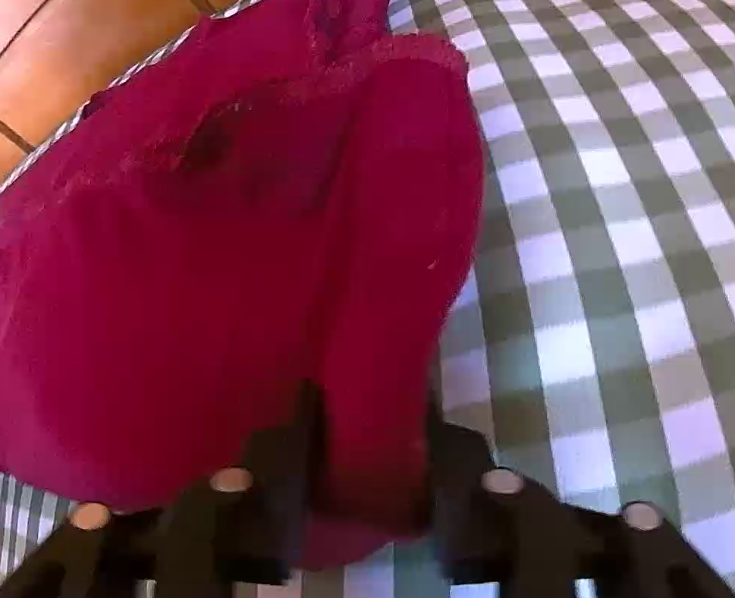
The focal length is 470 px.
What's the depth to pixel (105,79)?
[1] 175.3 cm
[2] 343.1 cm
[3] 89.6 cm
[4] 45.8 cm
4
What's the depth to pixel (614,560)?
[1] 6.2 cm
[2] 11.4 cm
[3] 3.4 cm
1
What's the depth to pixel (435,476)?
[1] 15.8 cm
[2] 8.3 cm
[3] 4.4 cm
2
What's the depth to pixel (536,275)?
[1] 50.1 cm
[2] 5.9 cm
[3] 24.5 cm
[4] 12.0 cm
4
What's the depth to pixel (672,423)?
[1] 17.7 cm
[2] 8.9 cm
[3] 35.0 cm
2
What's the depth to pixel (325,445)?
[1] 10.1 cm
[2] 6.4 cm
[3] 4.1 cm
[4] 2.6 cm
1
